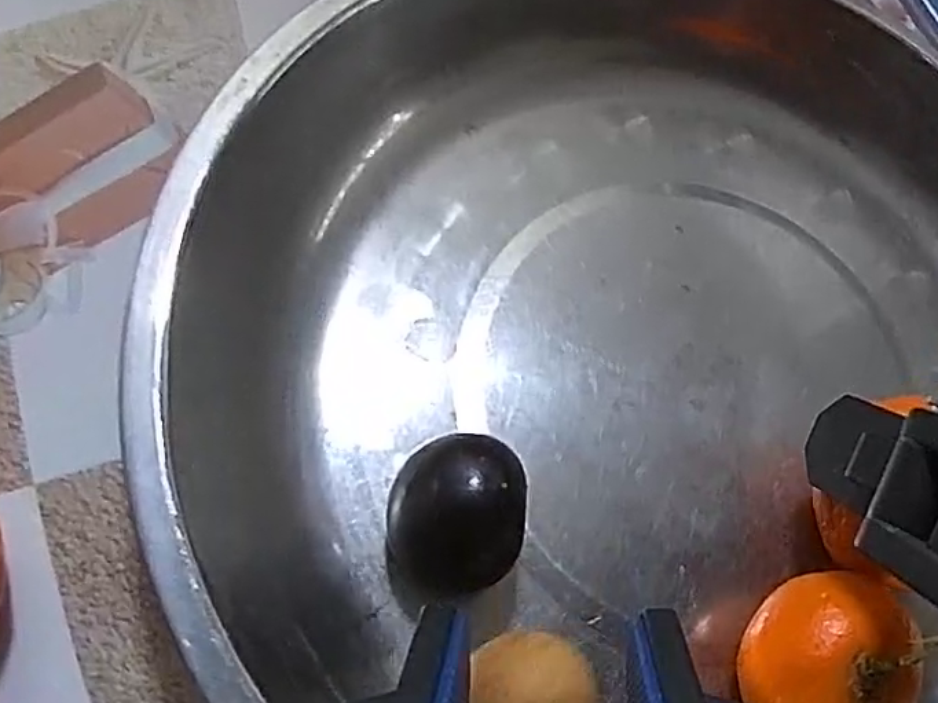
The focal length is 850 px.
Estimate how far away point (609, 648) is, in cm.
16.0
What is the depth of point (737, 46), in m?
0.208
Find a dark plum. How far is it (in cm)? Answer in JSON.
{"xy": [458, 512], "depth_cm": 14.0}
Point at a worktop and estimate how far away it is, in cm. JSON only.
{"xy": [0, 18], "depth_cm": 17.3}
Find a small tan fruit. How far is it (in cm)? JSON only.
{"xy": [530, 699], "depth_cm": 13.2}
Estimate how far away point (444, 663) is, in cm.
10.8
